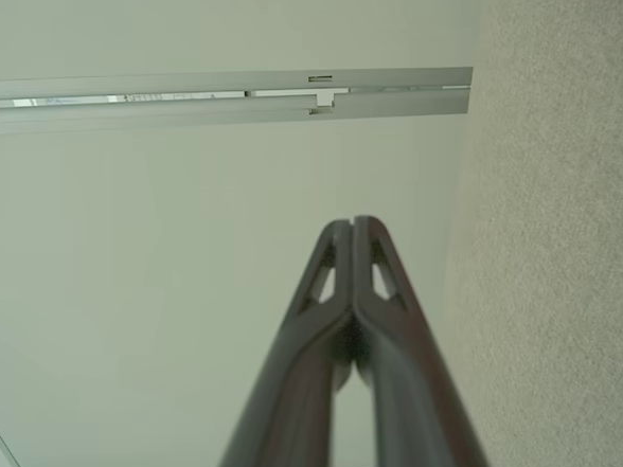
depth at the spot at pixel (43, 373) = 86 cm
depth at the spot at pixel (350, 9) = 53 cm
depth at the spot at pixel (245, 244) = 70 cm
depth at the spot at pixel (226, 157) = 63 cm
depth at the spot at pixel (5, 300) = 76 cm
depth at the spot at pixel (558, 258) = 28 cm
